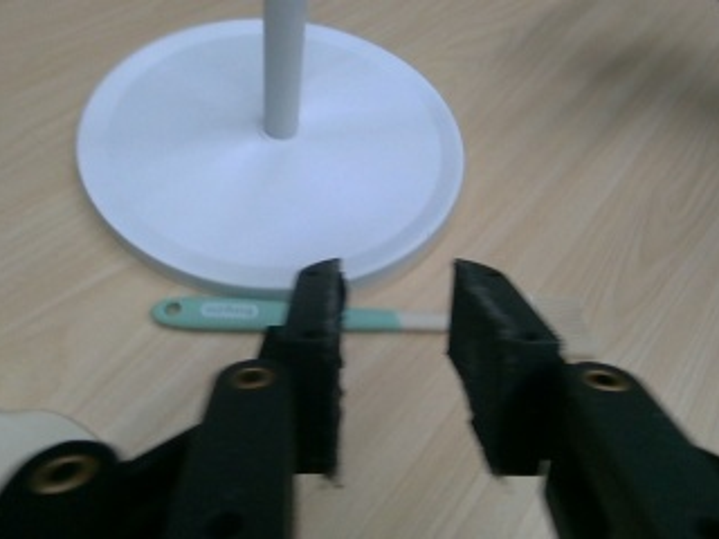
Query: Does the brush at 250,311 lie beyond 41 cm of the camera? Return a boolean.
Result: false
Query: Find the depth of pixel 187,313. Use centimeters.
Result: The distance between the lens and pixel 187,313 is 20.9 cm.
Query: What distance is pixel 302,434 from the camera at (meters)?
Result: In this image, the depth of pixel 302,434 is roughly 0.080 m.
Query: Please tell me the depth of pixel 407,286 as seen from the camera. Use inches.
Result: The depth of pixel 407,286 is 9.5 in.
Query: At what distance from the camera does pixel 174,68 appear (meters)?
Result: The camera sees pixel 174,68 at a depth of 0.289 m.
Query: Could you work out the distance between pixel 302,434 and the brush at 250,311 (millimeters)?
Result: As the crow flies, pixel 302,434 to the brush at 250,311 is 139 mm.
